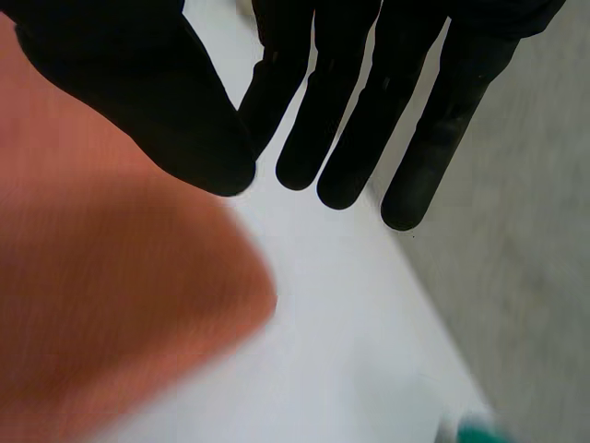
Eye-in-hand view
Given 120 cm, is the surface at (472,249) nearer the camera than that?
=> yes
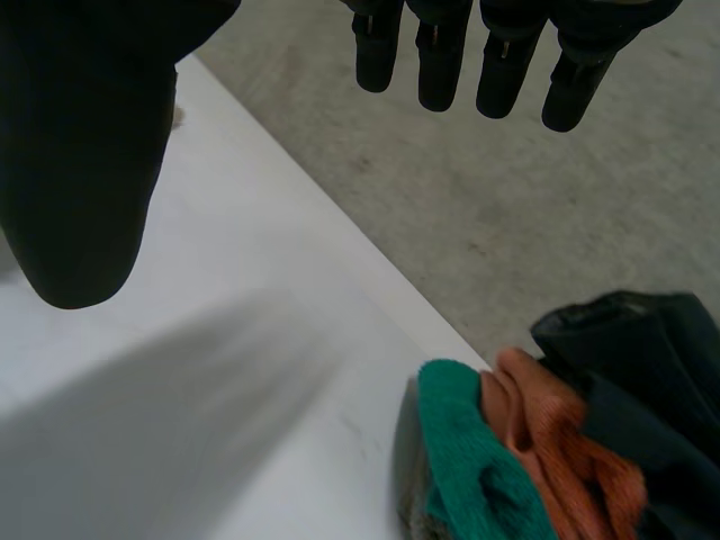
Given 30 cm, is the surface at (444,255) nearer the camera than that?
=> no
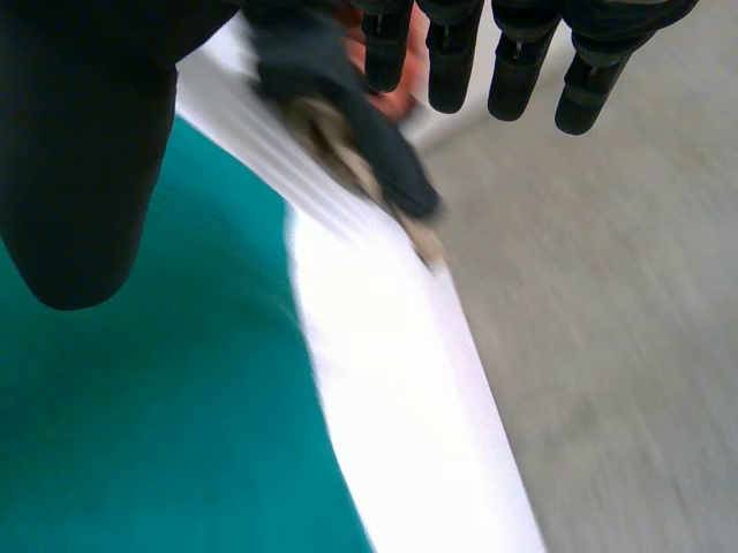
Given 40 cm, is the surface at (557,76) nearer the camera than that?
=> no
